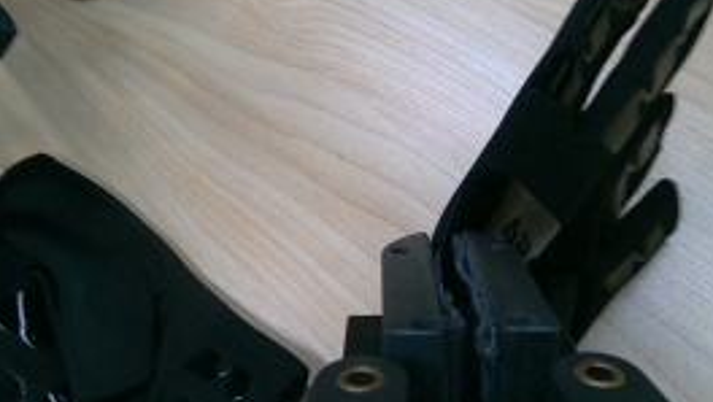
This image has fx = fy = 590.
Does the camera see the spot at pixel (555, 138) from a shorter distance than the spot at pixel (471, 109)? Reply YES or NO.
YES

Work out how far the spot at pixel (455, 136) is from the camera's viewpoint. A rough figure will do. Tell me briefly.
The spot at pixel (455, 136) has a depth from the camera of 0.24 meters.

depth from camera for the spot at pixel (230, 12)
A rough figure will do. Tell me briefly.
From the viewpoint of this photo, the spot at pixel (230, 12) is 0.30 meters away.

